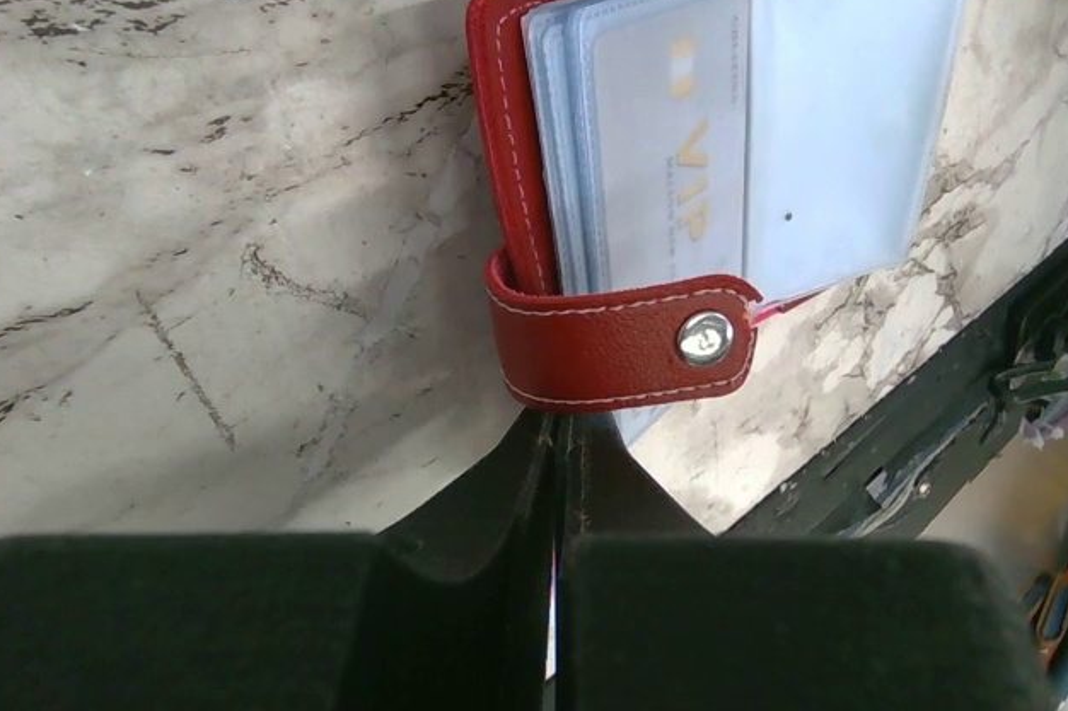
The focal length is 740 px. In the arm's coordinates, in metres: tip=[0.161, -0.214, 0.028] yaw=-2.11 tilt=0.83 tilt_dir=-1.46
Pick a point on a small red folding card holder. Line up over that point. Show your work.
Small red folding card holder: at (591, 358)
Going straight down, the gripper lands at: (505, 368)
Offset right in the image ≈ -0.015 m (measured in the arm's xy plane; from this camera angle, the point appears right of the landing spot)
Offset up in the image ≈ 0.025 m
Image right, in the arm's axes = (cos(yaw), sin(yaw)) = (cos(-2.11), sin(-2.11)) = (-0.513, -0.858)
Image up, in the arm's axes = (-sin(yaw), cos(yaw)) = (0.858, -0.513)
Move = offset right × image right + offset up × image up = -0.015 × (-0.513, -0.858) + 0.025 × (0.858, -0.513) = (0.029, 0.000) m
Goal = tip + move = (0.161, -0.214) + (0.029, 0.000) = (0.190, -0.214) m
Length of the move = √(0.029² + 0.000²) = 0.029 m
Lined up before moving (within 0.02 m)? 0.029 ≥ 0.02, so no
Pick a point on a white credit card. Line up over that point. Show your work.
White credit card: at (671, 60)
Going straight down, the gripper lands at: (505, 368)
Offset right in the image ≈ 0.019 m
Offset up in the image ≈ 0.065 m
Image right, in the arm's axes = (cos(yaw), sin(yaw)) = (cos(-2.11), sin(-2.11)) = (-0.513, -0.858)
Image up, in the arm's axes = (-sin(yaw), cos(yaw)) = (0.858, -0.513)
Move = offset right × image right + offset up × image up = 0.019 × (-0.513, -0.858) + 0.065 × (0.858, -0.513) = (0.046, -0.050) m
Goal = tip + move = (0.161, -0.214) + (0.046, -0.050) = (0.207, -0.264) m
Length of the move = √(0.046² + (-0.050)²) = 0.068 m
Lined up before moving (within 0.02 m)? 0.068 ≥ 0.02, so no
